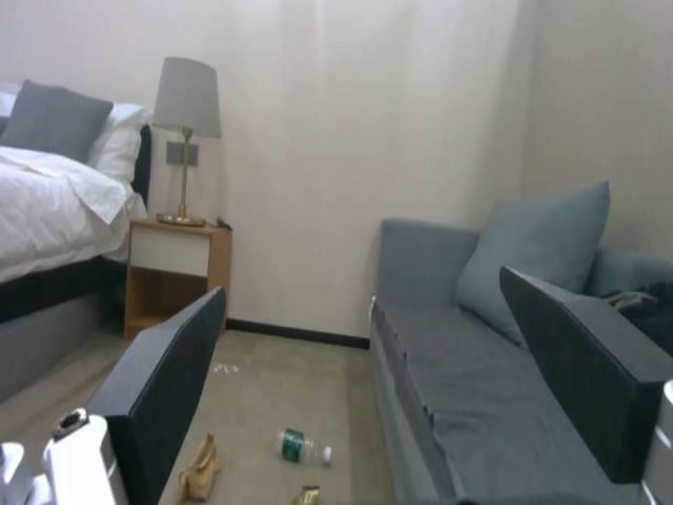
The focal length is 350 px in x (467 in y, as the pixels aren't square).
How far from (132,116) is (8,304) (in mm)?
923

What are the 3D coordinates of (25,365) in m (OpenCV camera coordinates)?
(-1.065, 0.301, 1.173)

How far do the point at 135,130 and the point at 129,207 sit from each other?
0.329 meters

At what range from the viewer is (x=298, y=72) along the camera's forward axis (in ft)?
6.155

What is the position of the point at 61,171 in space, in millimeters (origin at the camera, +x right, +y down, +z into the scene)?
(-1058, -223, 1316)

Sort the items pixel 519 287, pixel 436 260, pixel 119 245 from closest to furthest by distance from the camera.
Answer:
1. pixel 519 287
2. pixel 119 245
3. pixel 436 260

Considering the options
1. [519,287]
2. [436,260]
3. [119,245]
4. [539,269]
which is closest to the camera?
[519,287]

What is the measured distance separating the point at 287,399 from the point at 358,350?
0.665m

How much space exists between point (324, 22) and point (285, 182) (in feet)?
2.227

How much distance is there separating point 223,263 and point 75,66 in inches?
45.85

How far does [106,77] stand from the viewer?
6.169 feet

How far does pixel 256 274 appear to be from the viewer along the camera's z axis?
195.4cm

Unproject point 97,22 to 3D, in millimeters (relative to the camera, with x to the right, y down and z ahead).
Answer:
(-1297, -925, 1859)

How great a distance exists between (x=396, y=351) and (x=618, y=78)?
115.6cm

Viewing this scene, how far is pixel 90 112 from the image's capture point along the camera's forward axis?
1.595 meters

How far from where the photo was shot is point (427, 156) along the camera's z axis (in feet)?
6.268

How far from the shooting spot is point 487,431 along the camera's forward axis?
0.618 m

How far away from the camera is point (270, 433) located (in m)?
1.151

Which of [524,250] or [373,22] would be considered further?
[373,22]

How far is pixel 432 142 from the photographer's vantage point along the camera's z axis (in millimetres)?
1905

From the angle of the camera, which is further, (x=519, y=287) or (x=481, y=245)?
(x=481, y=245)

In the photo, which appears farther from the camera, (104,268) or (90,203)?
(104,268)

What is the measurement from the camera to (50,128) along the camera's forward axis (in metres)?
1.493
